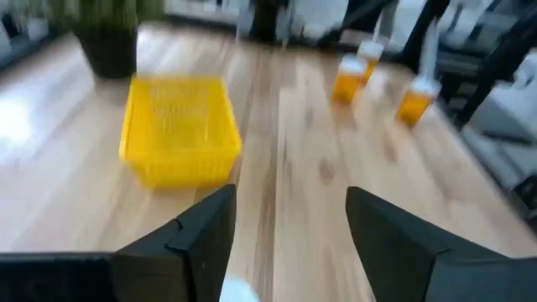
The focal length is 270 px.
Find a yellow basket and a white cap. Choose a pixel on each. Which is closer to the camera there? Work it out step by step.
Yellow basket: pixel (181, 143), depth ≈ 34.6 cm
White cap: pixel (372, 49), depth ≈ 53.7 cm
Comparison: 34.6 < 53.7
Closer: yellow basket
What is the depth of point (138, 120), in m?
0.308
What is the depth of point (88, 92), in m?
0.393
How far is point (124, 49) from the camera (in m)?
0.392
